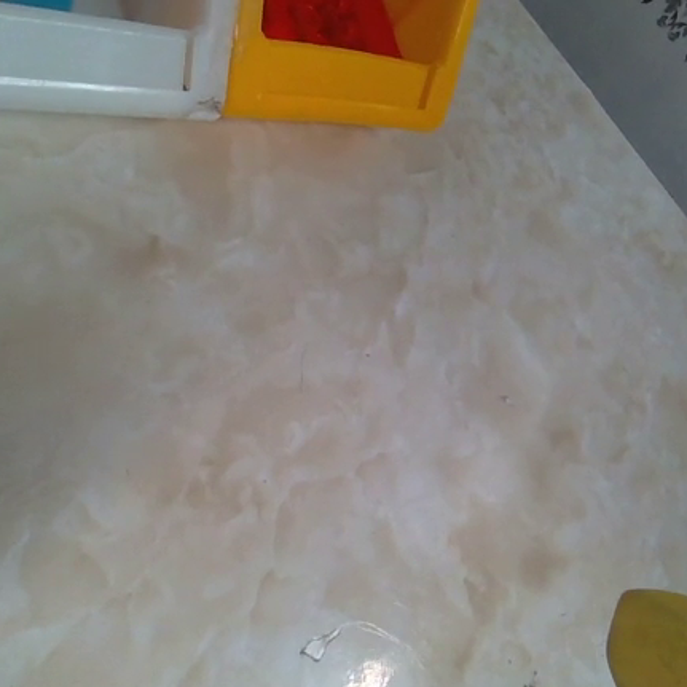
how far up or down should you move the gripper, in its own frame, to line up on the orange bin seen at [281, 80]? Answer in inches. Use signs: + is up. 3
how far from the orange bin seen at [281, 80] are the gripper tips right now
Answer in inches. 8
